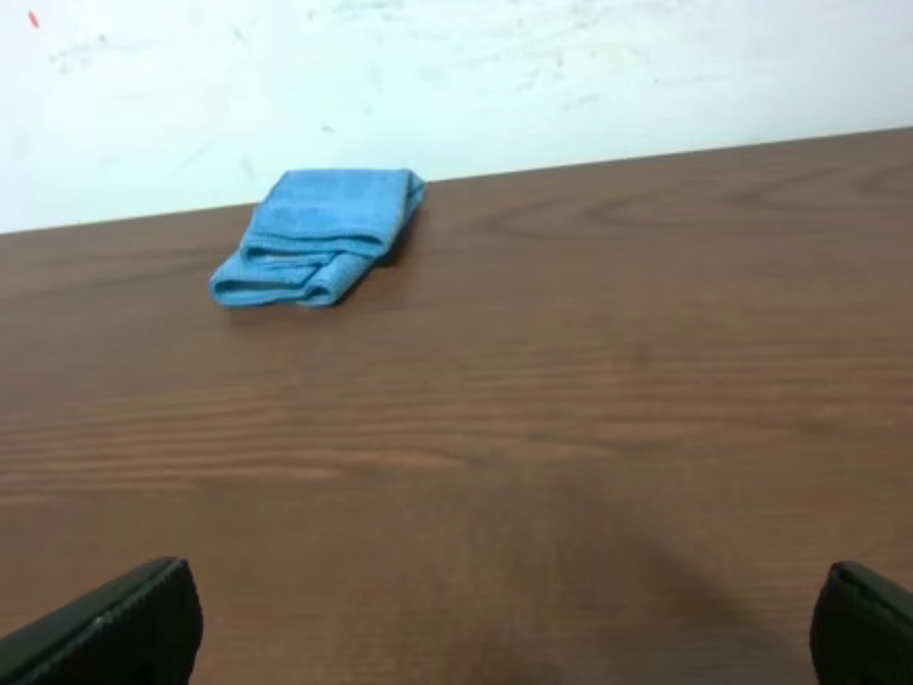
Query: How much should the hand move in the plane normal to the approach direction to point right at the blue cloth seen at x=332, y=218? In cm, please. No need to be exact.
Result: 12 centimeters to the left / 5 centimeters down
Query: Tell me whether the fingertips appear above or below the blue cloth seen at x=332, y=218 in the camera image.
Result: Below
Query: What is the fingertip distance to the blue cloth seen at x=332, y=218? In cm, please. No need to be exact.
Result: Around 43 centimeters
